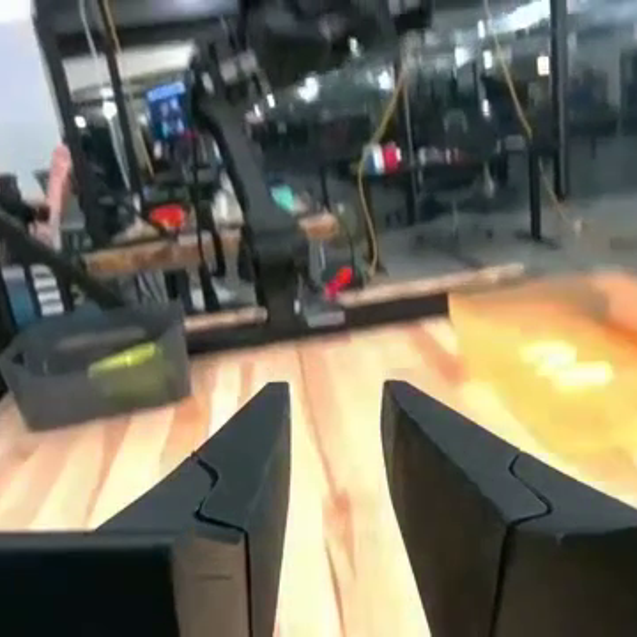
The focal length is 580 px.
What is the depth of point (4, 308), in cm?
72.0
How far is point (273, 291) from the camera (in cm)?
75.7
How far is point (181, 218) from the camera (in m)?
2.058
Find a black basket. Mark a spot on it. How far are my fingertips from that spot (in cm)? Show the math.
Where the fingertips would meet: pixel (349, 418), depth: about 10.9 cm
Black basket: pixel (91, 347), depth: about 68.9 cm
Forward = object depth - fingertip depth = 68.9 - 10.9 = 58.0 cm
Right of the fingertips: about -25.1 cm
Down from the fingertips: about 1.5 cm
Straight-line distance = sqrt(forward^2 + right^2 + down^2) = sqrt(58.0^2 + (-25.1)^2 + 1.5^2) = 63.2 cm
